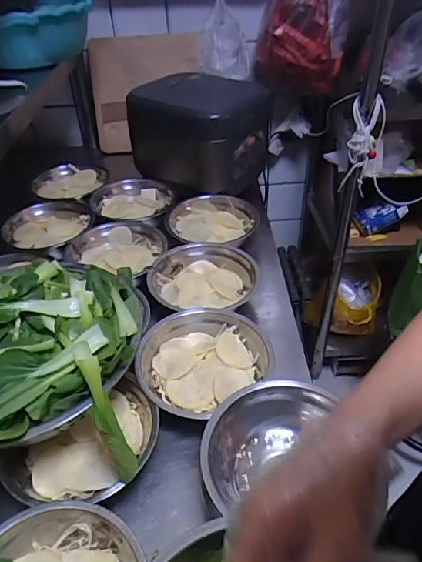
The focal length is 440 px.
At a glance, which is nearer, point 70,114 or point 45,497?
point 45,497

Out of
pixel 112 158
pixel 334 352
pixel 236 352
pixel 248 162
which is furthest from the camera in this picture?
pixel 334 352

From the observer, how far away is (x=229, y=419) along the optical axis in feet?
1.753

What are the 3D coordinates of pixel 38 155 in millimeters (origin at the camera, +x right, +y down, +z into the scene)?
(-509, -370, 1310)

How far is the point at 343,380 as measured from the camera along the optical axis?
156.1cm

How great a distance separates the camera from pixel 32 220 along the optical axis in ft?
3.127

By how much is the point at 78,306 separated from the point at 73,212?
0.486 metres

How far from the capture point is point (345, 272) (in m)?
1.393

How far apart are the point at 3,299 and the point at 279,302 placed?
0.457 metres

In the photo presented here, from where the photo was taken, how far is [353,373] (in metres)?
1.582

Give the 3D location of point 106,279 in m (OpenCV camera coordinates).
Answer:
(-0.146, -0.003, 0.622)

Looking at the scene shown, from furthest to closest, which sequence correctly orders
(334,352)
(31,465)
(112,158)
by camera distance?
1. (334,352)
2. (112,158)
3. (31,465)

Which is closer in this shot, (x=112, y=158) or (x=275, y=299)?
(x=275, y=299)

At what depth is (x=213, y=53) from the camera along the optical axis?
1141 millimetres

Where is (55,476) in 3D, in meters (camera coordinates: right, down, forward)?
(-0.185, 0.233, 0.528)

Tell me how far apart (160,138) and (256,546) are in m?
0.930

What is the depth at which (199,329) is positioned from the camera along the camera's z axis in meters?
0.709

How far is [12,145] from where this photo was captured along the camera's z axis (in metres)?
1.207

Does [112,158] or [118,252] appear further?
[112,158]

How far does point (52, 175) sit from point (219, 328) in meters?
0.666

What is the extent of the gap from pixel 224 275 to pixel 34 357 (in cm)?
41.1

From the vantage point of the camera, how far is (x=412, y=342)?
35.7 centimetres

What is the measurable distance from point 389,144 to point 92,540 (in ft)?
3.341
